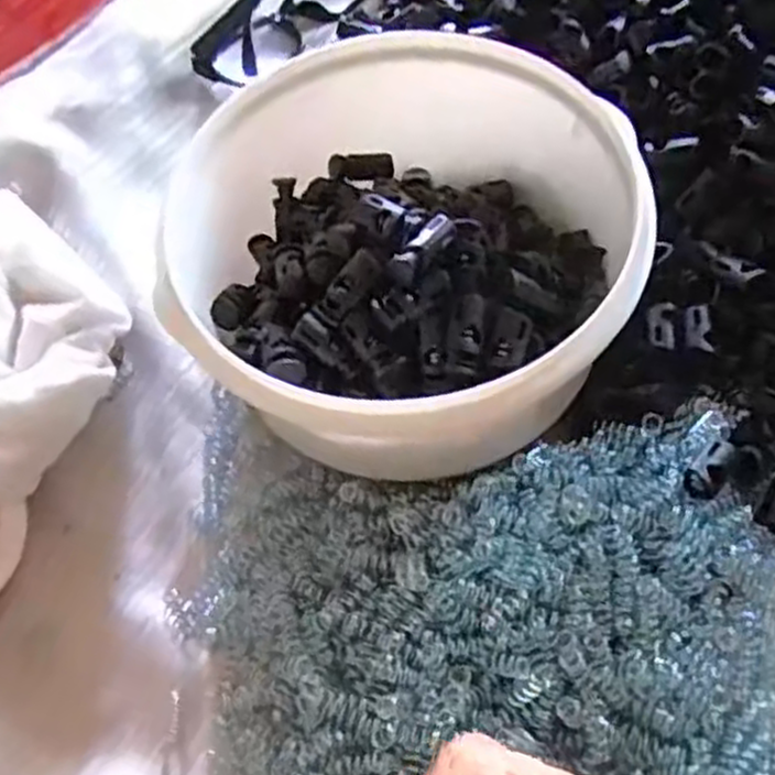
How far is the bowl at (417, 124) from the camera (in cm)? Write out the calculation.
Edge pixels: (156, 250), (656, 250)
Physical size ~ 18.3 cm
Size in the image = 656 - 156 = 500 px
Focal length ~ 840 px
Depth = focal length * physical size / size in the image = 840 * 18.3 / 500 = 30.7 cm
